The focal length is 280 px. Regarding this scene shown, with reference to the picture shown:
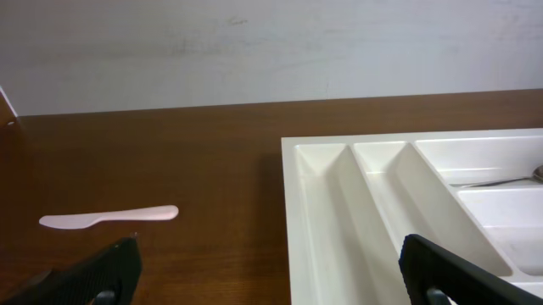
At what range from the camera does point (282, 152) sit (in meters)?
0.356

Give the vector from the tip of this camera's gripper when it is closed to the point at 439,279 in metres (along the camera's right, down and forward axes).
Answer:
(0.047, 0.001, -0.021)

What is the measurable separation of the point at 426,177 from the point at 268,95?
15.13 inches

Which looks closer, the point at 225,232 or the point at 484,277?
the point at 484,277

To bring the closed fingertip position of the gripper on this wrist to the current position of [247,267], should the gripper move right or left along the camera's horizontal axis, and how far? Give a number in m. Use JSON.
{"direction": "left", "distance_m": 0.025}

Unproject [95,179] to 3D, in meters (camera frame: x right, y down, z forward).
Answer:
(-0.266, 0.039, 0.409)

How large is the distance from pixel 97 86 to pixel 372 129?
0.569m

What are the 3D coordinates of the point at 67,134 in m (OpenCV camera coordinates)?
(-0.401, -0.037, 0.533)

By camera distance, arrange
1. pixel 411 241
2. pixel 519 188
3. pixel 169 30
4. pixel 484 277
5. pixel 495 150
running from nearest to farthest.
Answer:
pixel 484 277, pixel 411 241, pixel 519 188, pixel 495 150, pixel 169 30

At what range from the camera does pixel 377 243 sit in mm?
265

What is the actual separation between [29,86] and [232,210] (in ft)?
1.836

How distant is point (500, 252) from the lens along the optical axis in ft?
0.676

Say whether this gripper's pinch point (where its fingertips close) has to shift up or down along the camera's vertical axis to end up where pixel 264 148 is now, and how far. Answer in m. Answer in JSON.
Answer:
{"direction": "up", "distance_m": 0.041}

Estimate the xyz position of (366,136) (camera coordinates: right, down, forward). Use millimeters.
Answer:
(127, -22, 371)

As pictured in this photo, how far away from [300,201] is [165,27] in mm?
453

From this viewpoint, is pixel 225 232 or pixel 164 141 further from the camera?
pixel 164 141

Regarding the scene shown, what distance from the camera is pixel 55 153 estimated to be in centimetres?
47.4

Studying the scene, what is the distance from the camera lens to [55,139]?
0.518 m

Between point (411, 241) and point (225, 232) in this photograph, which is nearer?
point (411, 241)

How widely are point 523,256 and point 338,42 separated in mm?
451

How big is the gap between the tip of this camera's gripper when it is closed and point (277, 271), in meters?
0.196

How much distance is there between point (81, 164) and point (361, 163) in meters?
0.436

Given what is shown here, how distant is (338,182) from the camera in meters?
0.379

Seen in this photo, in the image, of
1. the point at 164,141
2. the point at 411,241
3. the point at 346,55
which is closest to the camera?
the point at 411,241

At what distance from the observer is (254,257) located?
287 millimetres

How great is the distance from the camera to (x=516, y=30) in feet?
1.841

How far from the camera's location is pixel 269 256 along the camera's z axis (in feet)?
0.941
